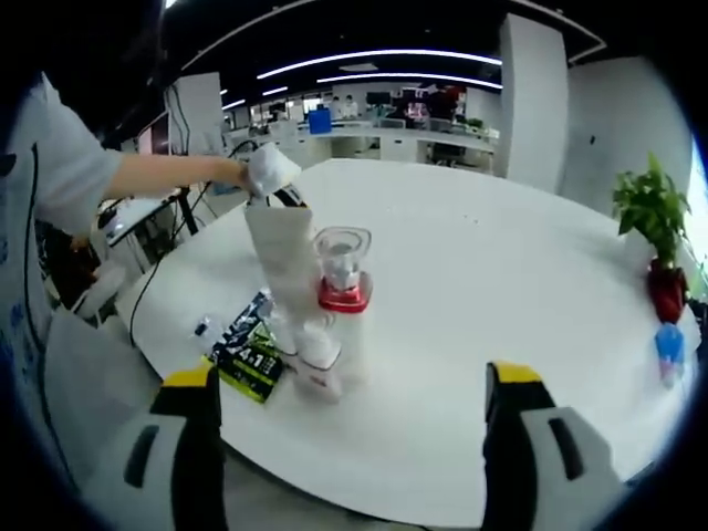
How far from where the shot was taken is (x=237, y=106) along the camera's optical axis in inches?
167.80

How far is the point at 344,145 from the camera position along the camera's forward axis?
3.034 meters

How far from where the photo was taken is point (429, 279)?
1.180 feet

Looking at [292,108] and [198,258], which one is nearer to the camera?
[198,258]

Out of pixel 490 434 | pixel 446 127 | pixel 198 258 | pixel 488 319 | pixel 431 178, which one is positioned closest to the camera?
pixel 490 434

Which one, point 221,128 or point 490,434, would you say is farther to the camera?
point 221,128

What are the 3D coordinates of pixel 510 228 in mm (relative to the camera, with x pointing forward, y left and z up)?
(494, -403, 91)

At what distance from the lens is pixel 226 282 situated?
0.376 meters

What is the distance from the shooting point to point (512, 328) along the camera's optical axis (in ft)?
0.867

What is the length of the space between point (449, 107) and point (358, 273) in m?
4.745

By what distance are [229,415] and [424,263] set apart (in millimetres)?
371

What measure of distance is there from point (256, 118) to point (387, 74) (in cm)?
325.3

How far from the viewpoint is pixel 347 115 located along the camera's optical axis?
465.0 centimetres

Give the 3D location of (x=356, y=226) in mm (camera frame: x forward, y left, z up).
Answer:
(515, -8, 84)

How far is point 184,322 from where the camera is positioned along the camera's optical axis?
298mm

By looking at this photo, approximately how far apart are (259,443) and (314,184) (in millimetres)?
778

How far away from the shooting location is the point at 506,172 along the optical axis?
2.033m

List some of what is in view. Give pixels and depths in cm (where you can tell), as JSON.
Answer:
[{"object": "potted plant", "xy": [647, 210]}, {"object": "small white bottle", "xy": [321, 356], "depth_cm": 16.2}, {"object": "tall white tube", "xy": [277, 249], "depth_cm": 16.4}, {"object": "red pot", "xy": [667, 290]}, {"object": "black-and-green sachet", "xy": [250, 354], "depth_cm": 25.6}]
